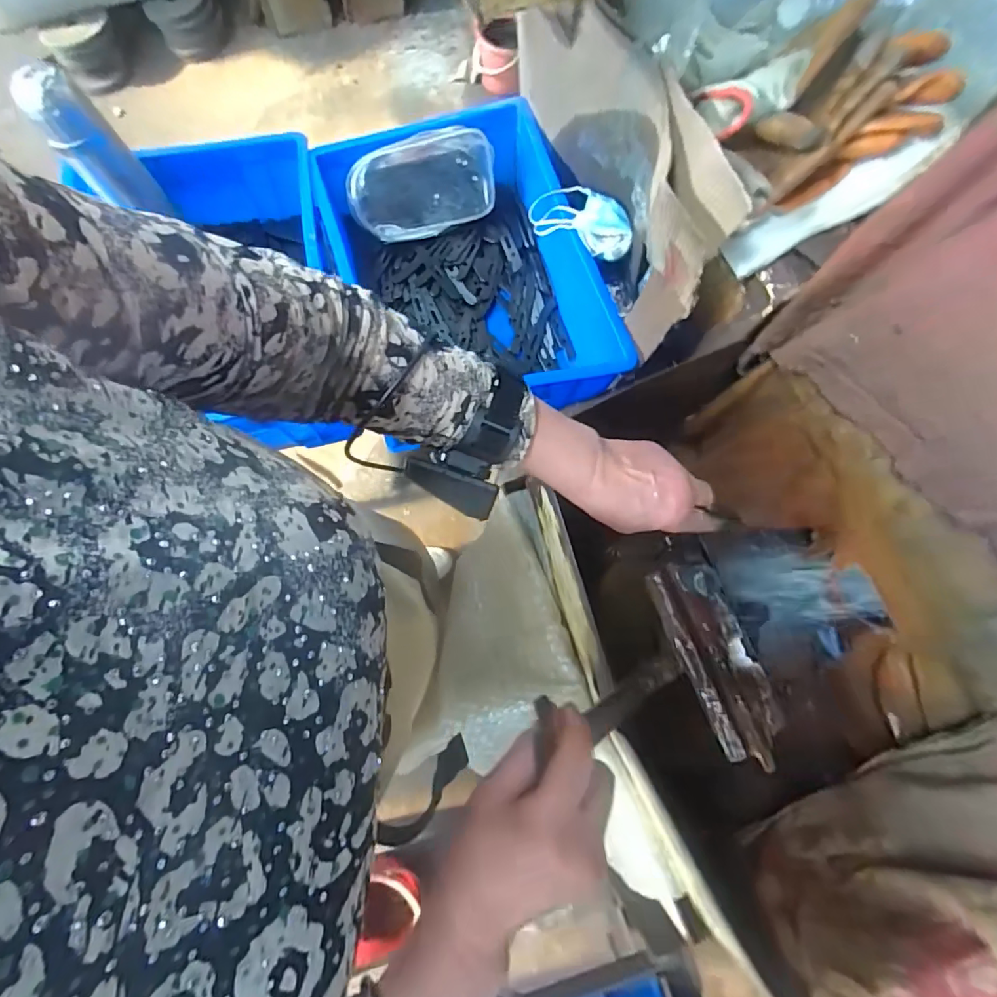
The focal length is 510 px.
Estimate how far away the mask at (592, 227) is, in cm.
61.9
